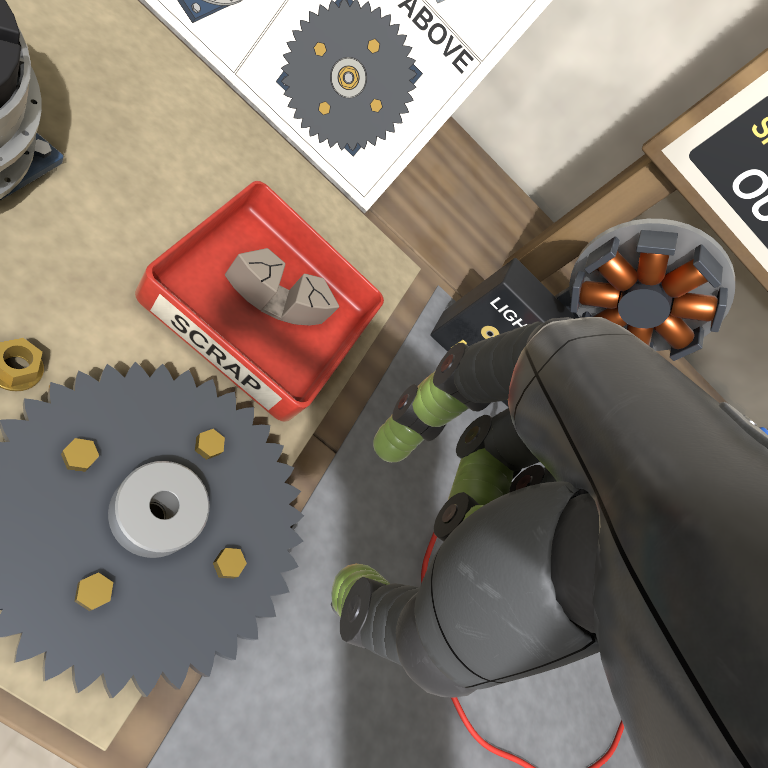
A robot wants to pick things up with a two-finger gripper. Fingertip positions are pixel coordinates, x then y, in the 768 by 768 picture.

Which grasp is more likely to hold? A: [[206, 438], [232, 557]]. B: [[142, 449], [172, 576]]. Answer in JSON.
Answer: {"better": "B", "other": "slips"}

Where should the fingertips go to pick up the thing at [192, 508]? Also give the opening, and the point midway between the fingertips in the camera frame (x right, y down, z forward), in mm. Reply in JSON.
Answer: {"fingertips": [[110, 459], [201, 563]], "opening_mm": 65, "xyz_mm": [-107, 60, 284]}

